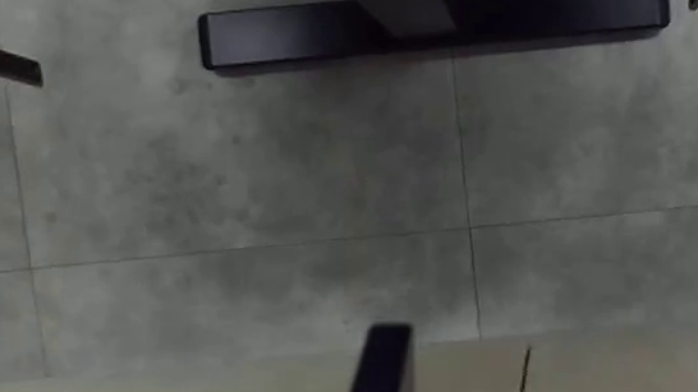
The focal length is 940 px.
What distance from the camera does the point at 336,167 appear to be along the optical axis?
4.142 ft

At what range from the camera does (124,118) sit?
4.322 ft

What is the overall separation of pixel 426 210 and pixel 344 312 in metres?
0.18

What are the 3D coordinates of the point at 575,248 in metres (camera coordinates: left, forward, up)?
(-0.297, 1.200, -0.068)

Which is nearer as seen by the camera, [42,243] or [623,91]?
[623,91]

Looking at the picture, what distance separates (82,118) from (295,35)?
326 millimetres

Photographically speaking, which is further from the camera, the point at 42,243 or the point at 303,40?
the point at 42,243

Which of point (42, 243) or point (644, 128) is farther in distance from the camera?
point (42, 243)

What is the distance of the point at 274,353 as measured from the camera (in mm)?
1285

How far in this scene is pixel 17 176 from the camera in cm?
135.1

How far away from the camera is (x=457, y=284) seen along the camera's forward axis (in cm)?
123.4

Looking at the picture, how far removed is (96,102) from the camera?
4.343ft

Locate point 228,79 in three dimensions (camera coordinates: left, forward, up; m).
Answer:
(0.154, 1.291, 0.151)

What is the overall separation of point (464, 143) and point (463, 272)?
17.0cm

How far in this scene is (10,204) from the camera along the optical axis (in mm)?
1355

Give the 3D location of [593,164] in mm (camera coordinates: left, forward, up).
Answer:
(-318, 1194, 43)

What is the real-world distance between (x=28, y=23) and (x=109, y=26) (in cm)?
10.8

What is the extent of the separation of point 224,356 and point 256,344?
48 mm

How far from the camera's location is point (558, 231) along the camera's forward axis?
3.952 ft

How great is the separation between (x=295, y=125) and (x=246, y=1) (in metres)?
0.17

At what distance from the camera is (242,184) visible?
1.29m
